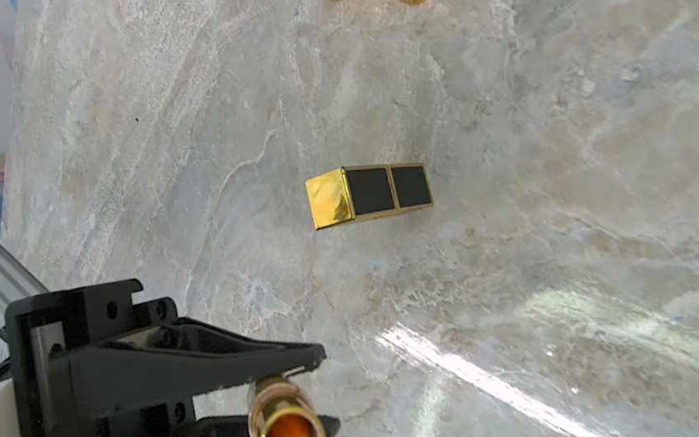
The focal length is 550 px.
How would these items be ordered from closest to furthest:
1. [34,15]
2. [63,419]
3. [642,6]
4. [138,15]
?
[63,419] < [642,6] < [138,15] < [34,15]

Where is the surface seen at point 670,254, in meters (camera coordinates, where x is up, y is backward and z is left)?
(-0.012, -0.242, -0.130)

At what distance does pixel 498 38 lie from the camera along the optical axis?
273 millimetres

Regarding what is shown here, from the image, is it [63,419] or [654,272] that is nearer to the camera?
[63,419]

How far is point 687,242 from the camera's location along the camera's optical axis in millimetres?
238

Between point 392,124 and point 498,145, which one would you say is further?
point 392,124

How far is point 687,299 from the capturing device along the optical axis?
0.789 feet

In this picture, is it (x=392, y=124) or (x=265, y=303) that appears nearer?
(x=392, y=124)

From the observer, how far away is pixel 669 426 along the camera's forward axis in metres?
0.249

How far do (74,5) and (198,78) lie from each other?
0.659 feet

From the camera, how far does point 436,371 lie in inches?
12.14

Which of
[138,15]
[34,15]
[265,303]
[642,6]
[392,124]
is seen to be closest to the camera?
[642,6]

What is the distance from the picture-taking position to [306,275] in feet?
1.168

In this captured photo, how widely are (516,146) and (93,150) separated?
39.1cm

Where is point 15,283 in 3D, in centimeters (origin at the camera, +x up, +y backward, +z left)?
(-6.9, -60.1, 38.6)

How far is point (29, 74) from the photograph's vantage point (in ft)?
1.829

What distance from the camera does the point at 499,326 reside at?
0.286 meters

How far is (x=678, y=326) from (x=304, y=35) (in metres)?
0.242

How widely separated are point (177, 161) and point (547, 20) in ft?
0.932

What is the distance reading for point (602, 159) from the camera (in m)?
0.253

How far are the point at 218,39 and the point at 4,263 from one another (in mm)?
426

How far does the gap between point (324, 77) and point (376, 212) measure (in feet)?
0.379

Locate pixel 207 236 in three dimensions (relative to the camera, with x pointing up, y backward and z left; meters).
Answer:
(-0.012, -0.408, 0.110)
